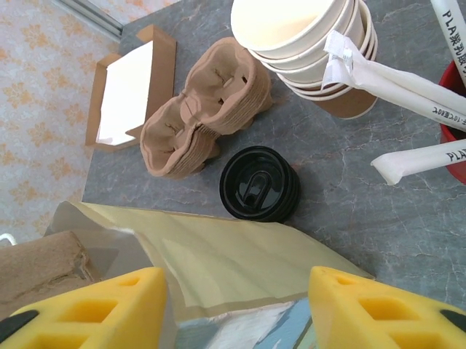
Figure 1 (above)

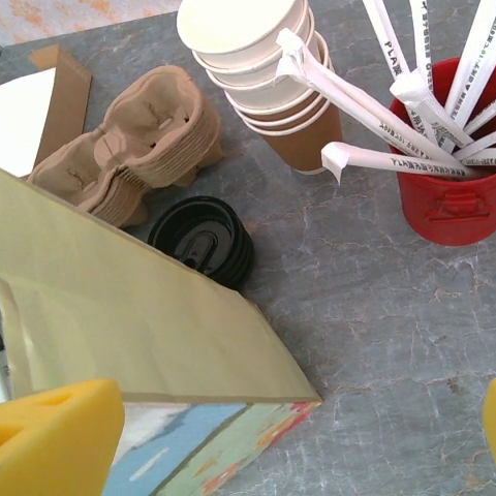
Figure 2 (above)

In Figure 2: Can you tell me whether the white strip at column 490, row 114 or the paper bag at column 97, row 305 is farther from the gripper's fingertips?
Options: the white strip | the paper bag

the white strip

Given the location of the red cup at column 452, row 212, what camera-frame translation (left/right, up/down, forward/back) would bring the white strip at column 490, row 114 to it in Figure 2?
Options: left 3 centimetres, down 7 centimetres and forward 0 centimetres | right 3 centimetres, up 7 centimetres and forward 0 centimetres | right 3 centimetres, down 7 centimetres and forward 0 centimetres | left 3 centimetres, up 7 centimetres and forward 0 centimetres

left 3 centimetres, down 7 centimetres and forward 0 centimetres

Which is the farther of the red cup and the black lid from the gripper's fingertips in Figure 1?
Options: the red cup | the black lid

the black lid

